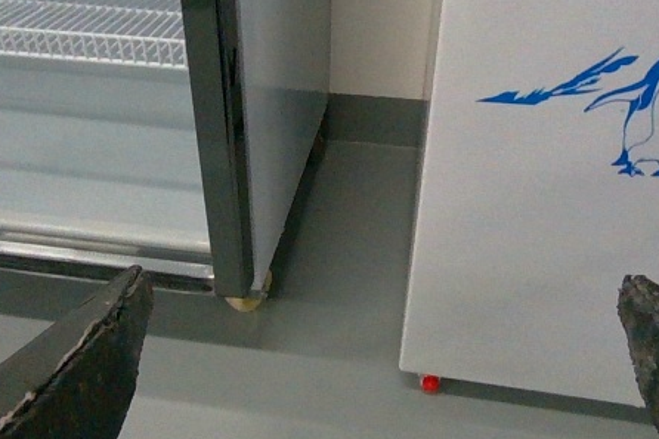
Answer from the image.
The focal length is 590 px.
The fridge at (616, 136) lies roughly 39.7 centimetres from the fingertips.
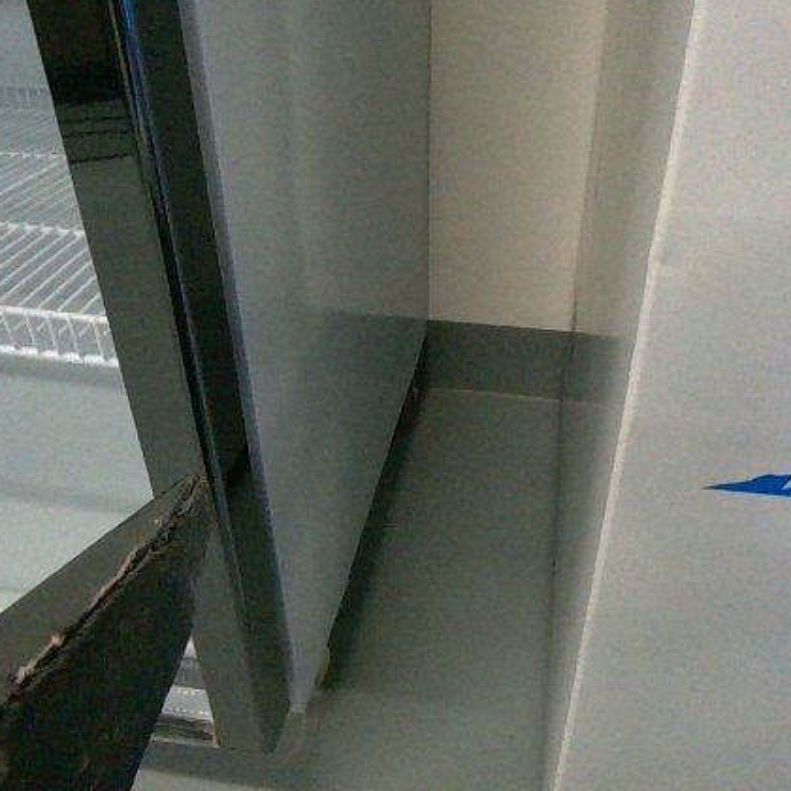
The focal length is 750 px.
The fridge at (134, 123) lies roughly 21.4 centimetres from the fingertips.
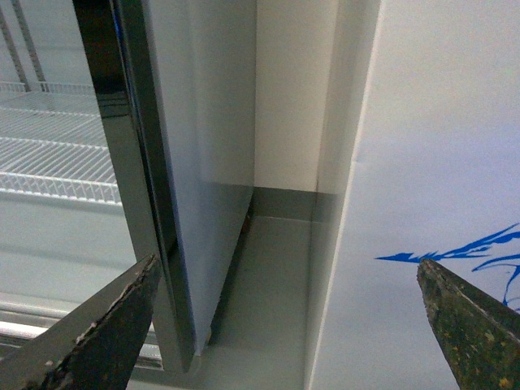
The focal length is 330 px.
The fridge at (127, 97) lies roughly 21.4 centimetres from the fingertips.
